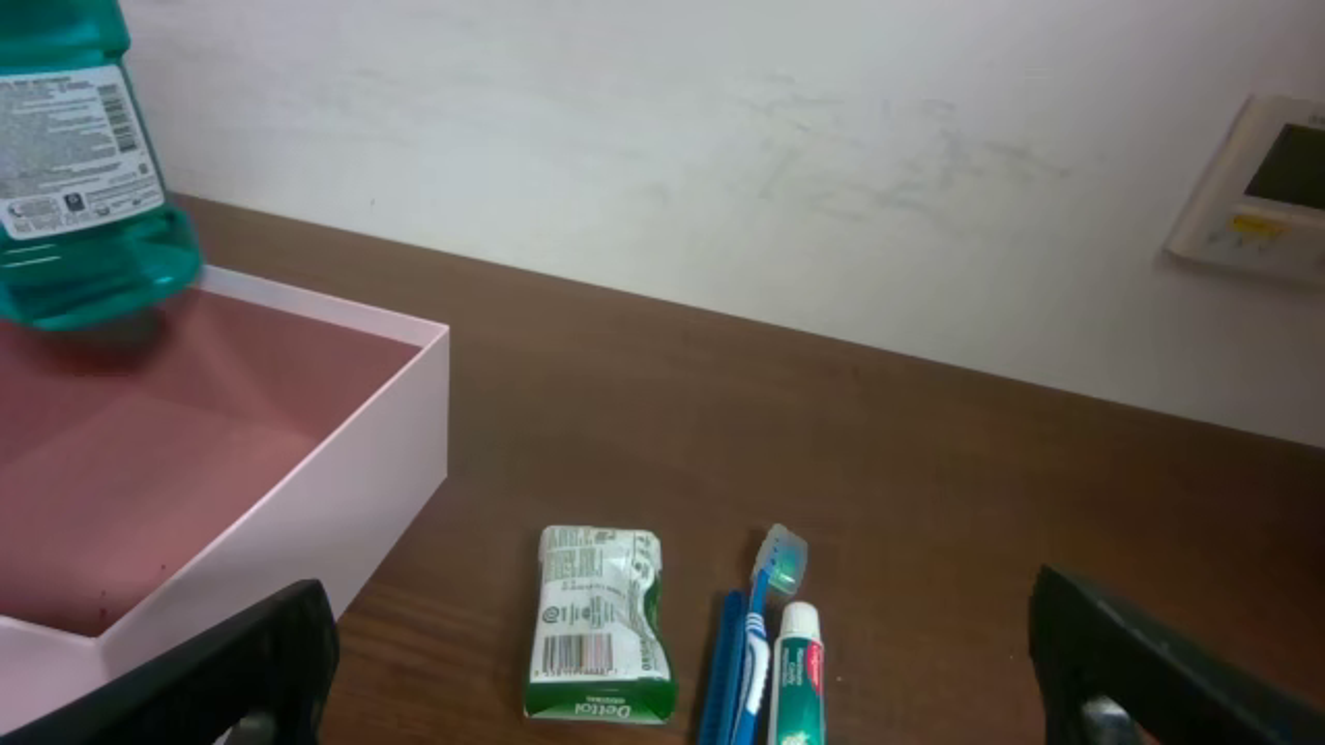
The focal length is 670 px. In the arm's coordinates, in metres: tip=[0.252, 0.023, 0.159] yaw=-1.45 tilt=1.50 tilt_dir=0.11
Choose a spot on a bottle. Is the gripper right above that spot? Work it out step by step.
Bottle: at (98, 245)
Spot straight below the gripper: below the picture
Error right in the picture ≈ -0.236 m
Error up in the picture ≈ 0.208 m
Picture right, in the arm's axes = (cos(yaw), sin(yaw)) = (cos(-1.45), sin(-1.45)) = (0.121, -0.993)
Picture up, in the arm's axes = (-sin(yaw), cos(yaw)) = (0.993, 0.121)
Move = error right · picture right + error up · picture up = -0.236 · (0.121, -0.993) + 0.208 · (0.993, 0.121) = (0.178, 0.260) m
New position = tip + move = (0.252, 0.023) + (0.178, 0.260) = (0.430, 0.283) m
Distance to move = √(0.178² + 0.260²) = 0.315 m
Lined up (within 0.02 m)? 0.315 ≥ 0.02, so no
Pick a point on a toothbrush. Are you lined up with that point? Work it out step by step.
Toothbrush: at (783, 551)
Spot straight below the gripper: below the picture
Error right in the picture ≈ 0.093 m
Error up in the picture ≈ 0.190 m
Picture right, in the arm's axes = (cos(yaw), sin(yaw)) = (cos(-1.45), sin(-1.45)) = (0.121, -0.993)
Picture up, in the arm's axes = (-sin(yaw), cos(yaw)) = (0.993, 0.121)
Move = error right · picture right + error up · picture up = 0.093 · (0.121, -0.993) + 0.190 · (0.993, 0.121) = (0.200, -0.069) m
New position = tip + move = (0.252, 0.023) + (0.200, -0.069) = (0.452, -0.046) m
Distance to move = √(0.200² + (-0.069)²) = 0.212 m
Lined up (within 0.02 m)? 0.212 ≥ 0.02, so no
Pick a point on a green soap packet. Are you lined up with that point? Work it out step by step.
Green soap packet: at (601, 679)
Spot straight below the gripper: below the picture
Error right in the picture ≈ 0.004 m
Error up in the picture ≈ 0.091 m
Picture right, in the arm's axes = (cos(yaw), sin(yaw)) = (cos(-1.45), sin(-1.45)) = (0.121, -0.993)
Picture up, in the arm's axes = (-sin(yaw), cos(yaw)) = (0.993, 0.121)
Move = error right · picture right + error up · picture up = 0.004 · (0.121, -0.993) + 0.091 · (0.993, 0.121) = (0.091, 0.007) m
New position = tip + move = (0.252, 0.023) + (0.091, 0.007) = (0.343, 0.030) m
Distance to move = √(0.091² + 0.007²) = 0.091 m
Lined up (within 0.02 m)? 0.091 ≥ 0.02, so no
